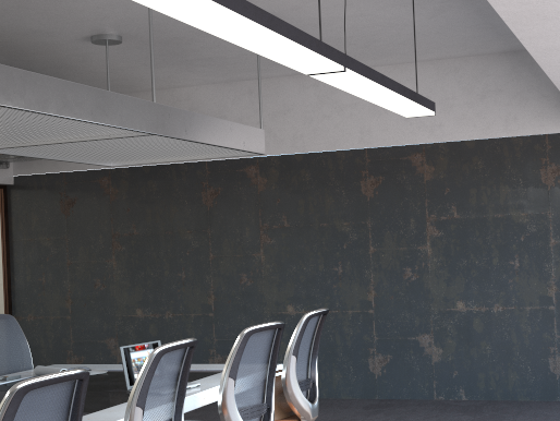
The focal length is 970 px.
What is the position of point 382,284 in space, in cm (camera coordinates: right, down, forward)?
(104, 74, 968)

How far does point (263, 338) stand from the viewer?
5.43m

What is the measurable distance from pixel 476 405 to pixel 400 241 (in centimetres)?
177

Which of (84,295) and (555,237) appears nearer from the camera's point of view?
(555,237)

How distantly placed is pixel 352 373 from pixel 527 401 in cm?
179

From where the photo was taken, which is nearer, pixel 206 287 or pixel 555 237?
pixel 555 237

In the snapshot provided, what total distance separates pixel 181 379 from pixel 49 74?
220 inches

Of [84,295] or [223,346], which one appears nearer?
[223,346]

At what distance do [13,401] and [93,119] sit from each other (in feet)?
7.49

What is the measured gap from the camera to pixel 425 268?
9.51 metres

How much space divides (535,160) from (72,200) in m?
5.19

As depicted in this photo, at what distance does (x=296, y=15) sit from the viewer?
296 inches

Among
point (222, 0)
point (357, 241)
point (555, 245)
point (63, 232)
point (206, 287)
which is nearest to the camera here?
point (222, 0)

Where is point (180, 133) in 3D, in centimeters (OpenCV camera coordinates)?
(-63, -49, 623)

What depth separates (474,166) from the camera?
9.35 meters

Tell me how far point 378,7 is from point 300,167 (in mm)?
2993

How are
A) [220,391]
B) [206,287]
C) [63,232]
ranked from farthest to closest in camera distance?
[63,232]
[206,287]
[220,391]

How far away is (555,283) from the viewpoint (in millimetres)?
9035

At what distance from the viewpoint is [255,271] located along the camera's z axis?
10.2m

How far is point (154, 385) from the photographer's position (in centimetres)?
455

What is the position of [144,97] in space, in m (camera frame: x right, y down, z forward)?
(-1.48, -1.24, 10.77)

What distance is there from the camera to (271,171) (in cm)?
1017

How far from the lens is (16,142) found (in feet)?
20.5
